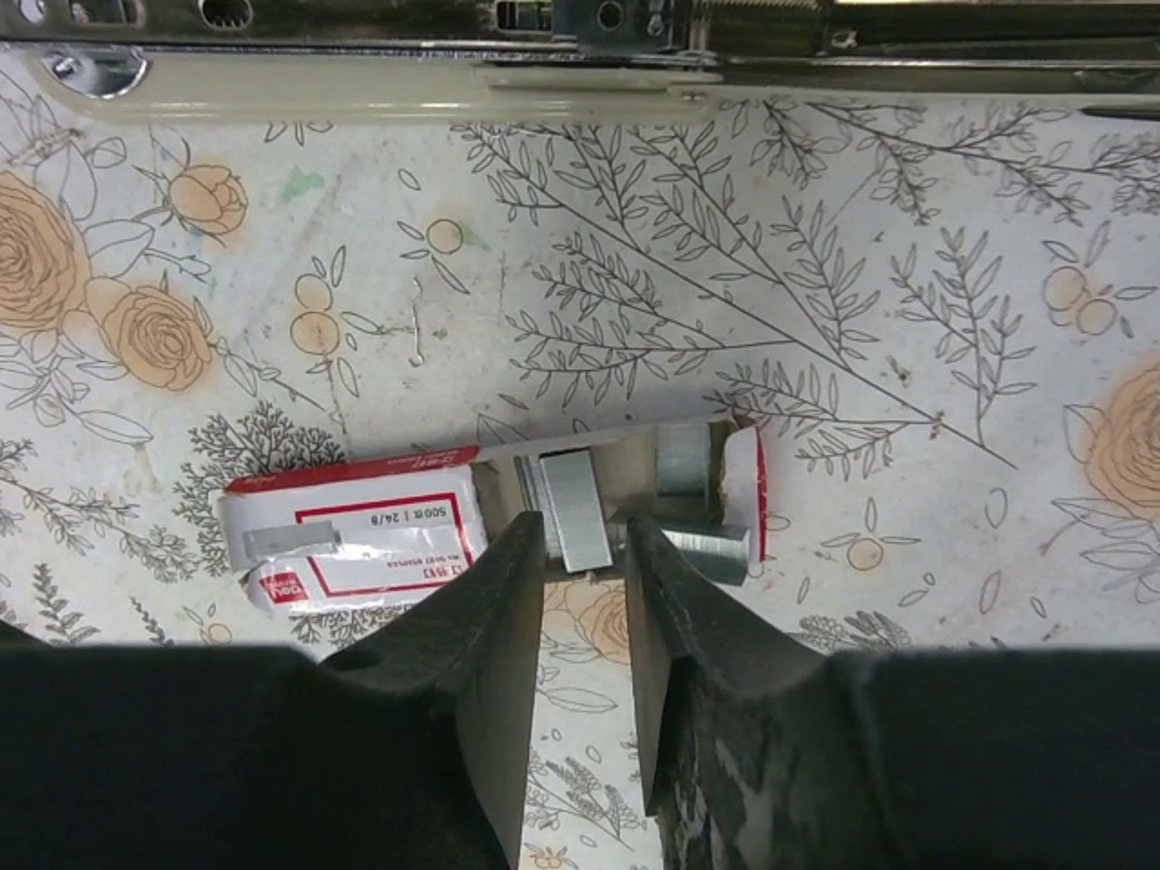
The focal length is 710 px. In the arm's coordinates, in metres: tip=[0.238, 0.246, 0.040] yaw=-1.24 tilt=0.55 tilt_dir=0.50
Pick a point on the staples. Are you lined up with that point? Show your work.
Staples: pixel (577, 510)
Going straight down, the gripper lands at: (595, 479)
Error right in the image ≈ -0.004 m
Error up in the image ≈ -0.009 m
Image right, in the arm's axes = (cos(yaw), sin(yaw)) = (cos(-1.24), sin(-1.24)) = (0.325, -0.946)
Image up, in the arm's axes = (-sin(yaw), cos(yaw)) = (0.946, 0.325)
Move = error right × image right + error up × image up = -0.004 × (0.325, -0.946) + (-0.009) × (0.946, 0.325) = (-0.010, 0.001) m
Target = tip + move = (0.238, 0.246) + (-0.010, 0.001) = (0.228, 0.247) m
Length of the move = √((-0.010)² + 0.001²) = 0.010 m
Lined up (within 0.02 m)? 0.010 < 0.02, so yes
